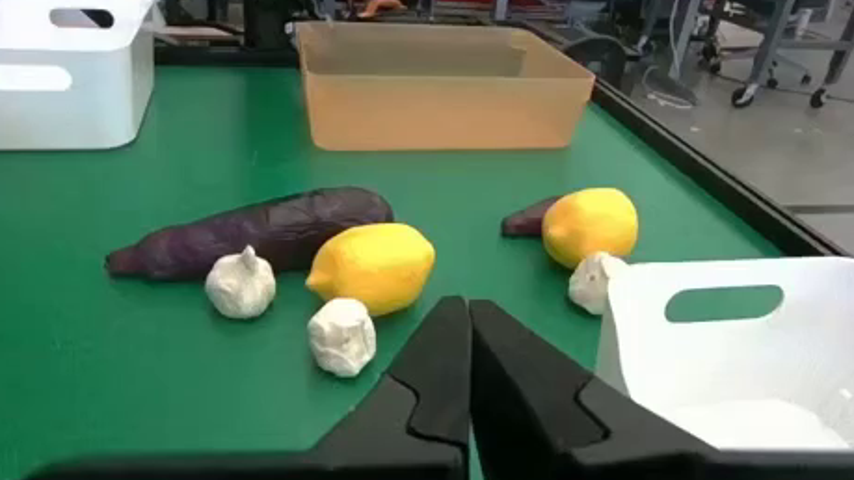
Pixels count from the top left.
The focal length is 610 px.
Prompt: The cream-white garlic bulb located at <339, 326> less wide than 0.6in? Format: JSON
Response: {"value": false}

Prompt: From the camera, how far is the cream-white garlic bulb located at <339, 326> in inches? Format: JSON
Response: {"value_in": 11}

